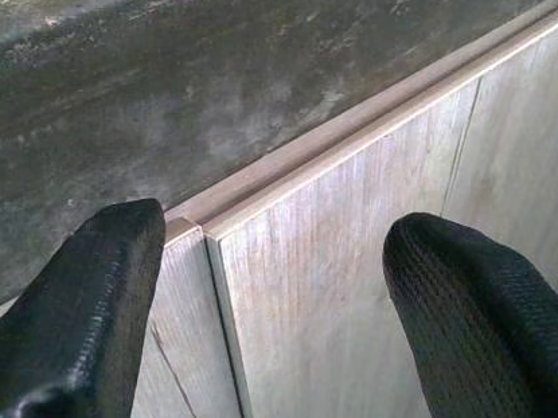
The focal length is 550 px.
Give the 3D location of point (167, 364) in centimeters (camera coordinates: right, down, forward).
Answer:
(-4.9, 6.8, 24.1)

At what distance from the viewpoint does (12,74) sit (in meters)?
0.12

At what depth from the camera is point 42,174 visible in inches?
5.70

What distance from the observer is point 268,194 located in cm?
21.5

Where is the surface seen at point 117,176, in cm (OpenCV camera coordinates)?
(-4.9, -1.0, 16.2)

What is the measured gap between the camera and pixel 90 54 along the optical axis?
0.442ft

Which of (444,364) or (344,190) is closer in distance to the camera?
(444,364)

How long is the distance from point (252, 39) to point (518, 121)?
0.733 feet

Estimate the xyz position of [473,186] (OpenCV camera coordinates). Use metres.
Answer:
(0.120, -0.015, 0.346)

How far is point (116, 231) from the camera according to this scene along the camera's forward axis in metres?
0.08

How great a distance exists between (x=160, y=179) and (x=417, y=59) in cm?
12.4

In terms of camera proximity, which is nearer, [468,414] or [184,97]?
[468,414]

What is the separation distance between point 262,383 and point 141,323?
23.3 centimetres

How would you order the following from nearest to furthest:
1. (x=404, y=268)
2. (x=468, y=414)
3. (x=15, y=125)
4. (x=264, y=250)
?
(x=468, y=414) < (x=404, y=268) < (x=15, y=125) < (x=264, y=250)

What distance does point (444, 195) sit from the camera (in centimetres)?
32.3

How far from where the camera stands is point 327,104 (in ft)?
0.69

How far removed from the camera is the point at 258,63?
0.17m

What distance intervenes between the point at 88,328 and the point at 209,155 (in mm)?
125

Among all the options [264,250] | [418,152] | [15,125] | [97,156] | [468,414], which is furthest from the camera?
[418,152]

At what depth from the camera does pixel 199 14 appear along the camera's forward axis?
149 mm

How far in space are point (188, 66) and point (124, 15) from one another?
0.088 ft

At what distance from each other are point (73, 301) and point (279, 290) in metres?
0.20

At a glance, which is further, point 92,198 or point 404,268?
point 92,198
